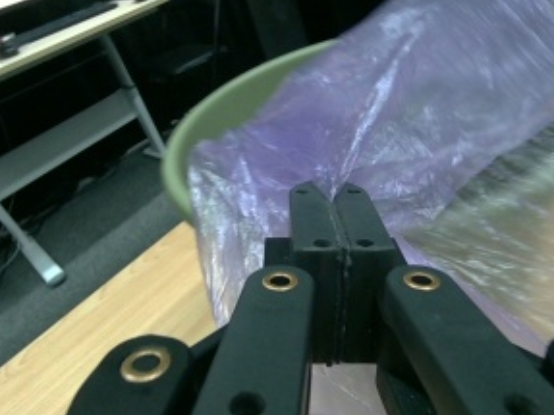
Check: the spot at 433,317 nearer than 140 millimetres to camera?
yes
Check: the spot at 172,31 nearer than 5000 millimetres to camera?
yes
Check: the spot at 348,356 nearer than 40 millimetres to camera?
no
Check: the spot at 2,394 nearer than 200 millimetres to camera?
no
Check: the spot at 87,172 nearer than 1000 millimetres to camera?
no
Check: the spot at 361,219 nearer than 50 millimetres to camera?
no
